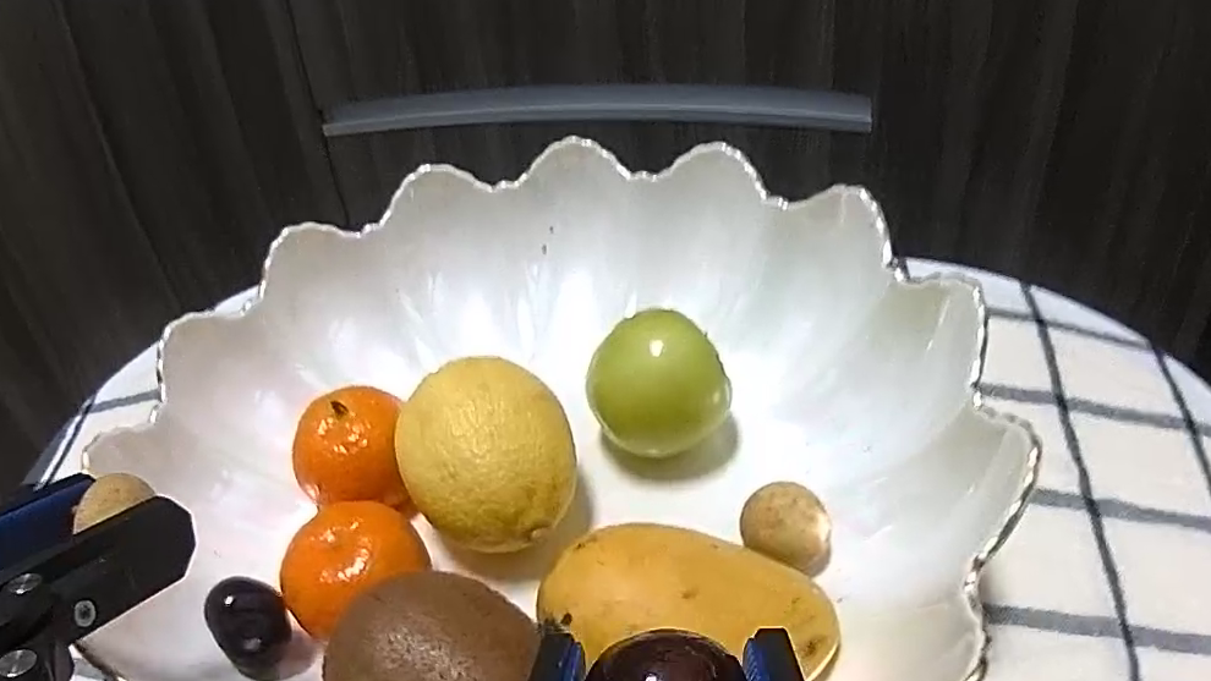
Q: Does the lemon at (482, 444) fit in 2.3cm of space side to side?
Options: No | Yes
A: No
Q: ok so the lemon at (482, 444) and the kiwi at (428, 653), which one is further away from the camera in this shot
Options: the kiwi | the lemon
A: the lemon
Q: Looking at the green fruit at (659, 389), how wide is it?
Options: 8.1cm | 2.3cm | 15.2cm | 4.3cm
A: 4.3cm
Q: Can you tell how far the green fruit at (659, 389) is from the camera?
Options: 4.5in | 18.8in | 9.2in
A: 9.2in
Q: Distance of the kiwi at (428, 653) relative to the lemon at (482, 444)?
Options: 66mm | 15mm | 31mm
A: 66mm
